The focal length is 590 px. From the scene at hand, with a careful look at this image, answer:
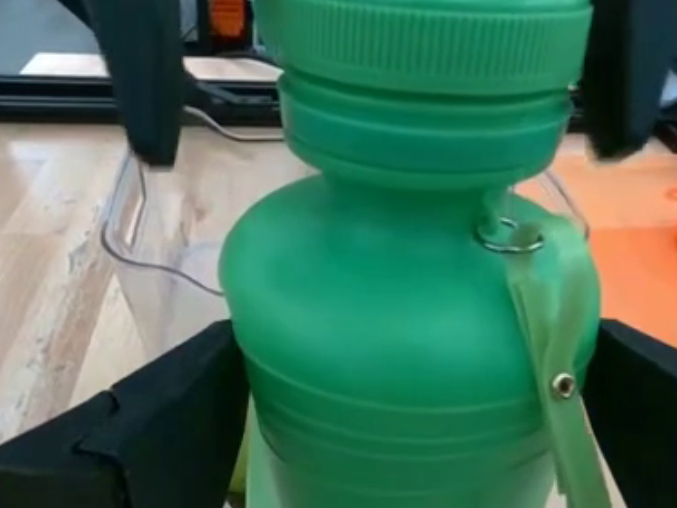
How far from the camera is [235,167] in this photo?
21.40 inches

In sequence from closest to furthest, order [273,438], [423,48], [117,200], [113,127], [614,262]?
[423,48], [273,438], [117,200], [614,262], [113,127]

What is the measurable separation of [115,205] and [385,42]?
0.27 meters

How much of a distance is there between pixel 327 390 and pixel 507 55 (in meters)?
0.05

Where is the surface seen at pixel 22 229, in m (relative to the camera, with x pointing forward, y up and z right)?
(0.457, 0.019, -0.244)

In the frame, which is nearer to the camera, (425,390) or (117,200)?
(425,390)

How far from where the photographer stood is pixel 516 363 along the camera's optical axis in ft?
0.28

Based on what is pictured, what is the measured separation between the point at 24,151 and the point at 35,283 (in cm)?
19.6

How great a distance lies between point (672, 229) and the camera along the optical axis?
499mm

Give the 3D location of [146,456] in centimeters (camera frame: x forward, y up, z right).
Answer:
(6.6, -2.2, -2.1)

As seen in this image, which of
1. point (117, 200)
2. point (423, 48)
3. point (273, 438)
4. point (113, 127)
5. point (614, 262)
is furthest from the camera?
point (113, 127)

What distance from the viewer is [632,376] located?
8.5cm

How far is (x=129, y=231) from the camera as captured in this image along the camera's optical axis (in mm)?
332

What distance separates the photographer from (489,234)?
0.285 feet

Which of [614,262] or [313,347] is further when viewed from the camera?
[614,262]

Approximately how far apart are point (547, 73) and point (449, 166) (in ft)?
0.06

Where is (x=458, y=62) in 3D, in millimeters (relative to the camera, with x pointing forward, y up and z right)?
(70, 23, 15)

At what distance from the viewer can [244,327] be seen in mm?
93

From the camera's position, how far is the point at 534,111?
0.252ft

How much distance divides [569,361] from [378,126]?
0.04 m

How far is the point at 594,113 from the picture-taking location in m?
0.10

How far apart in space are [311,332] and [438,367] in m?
0.02

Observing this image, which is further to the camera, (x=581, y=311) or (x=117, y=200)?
(x=117, y=200)
